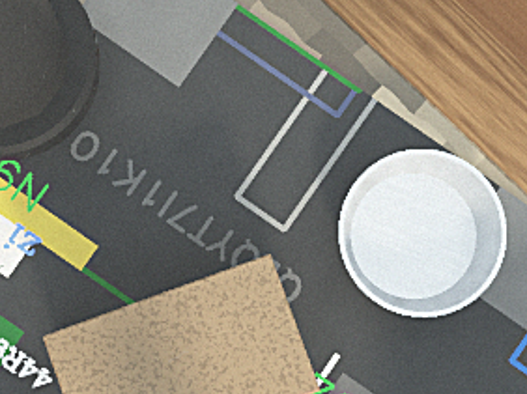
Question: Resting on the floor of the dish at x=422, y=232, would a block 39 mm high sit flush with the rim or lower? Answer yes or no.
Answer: No

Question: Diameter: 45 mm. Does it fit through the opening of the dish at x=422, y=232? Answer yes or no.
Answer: Yes

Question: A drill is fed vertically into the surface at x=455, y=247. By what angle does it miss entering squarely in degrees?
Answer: 0

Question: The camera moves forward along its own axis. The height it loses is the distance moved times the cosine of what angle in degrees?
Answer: 8

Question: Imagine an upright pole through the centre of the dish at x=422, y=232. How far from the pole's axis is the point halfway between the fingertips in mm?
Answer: 121

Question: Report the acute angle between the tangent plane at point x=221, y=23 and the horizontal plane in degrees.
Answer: 0

